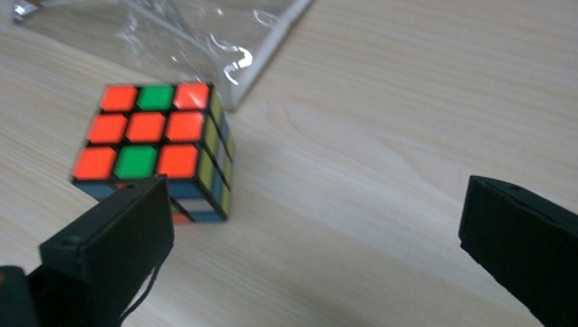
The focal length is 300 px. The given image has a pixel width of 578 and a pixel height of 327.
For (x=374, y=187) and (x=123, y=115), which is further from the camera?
(x=374, y=187)

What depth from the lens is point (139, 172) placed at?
12.5 cm

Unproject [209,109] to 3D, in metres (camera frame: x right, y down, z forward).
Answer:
(-0.038, -0.026, 0.143)

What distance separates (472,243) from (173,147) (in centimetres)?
11.6

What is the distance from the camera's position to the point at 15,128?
213mm

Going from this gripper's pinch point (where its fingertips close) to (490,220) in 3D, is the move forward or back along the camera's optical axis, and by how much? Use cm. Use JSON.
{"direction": "back", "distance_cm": 3.7}

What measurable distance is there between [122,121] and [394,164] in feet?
0.506

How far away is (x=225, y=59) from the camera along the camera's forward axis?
239mm

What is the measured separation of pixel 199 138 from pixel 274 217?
6.6 centimetres

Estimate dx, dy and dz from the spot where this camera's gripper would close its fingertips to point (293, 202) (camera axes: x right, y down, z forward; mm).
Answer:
(-6, 17, 64)

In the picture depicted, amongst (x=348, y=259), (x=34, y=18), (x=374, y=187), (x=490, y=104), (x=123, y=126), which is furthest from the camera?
(x=34, y=18)

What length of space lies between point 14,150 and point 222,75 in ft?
0.502

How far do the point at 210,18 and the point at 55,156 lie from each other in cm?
16.8

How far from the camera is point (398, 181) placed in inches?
7.09

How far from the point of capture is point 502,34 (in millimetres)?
242

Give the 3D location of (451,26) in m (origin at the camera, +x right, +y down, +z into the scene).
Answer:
(0.138, -0.116, 0.249)

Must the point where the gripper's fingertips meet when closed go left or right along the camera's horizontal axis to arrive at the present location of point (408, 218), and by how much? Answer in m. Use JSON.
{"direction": "right", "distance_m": 0.060}

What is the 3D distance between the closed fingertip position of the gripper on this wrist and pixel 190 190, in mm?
56

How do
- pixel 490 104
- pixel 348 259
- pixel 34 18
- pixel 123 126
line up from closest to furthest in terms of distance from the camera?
pixel 123 126 → pixel 348 259 → pixel 490 104 → pixel 34 18

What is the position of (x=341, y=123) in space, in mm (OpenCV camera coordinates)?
(36, -27, 203)

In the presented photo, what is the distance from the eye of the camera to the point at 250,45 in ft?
0.806

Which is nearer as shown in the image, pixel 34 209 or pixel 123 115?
pixel 123 115

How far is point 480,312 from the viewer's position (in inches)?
5.67

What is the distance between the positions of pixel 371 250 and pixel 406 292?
0.086ft

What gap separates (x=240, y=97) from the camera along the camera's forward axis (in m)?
0.218

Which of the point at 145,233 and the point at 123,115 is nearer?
the point at 145,233

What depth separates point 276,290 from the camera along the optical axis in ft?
0.501
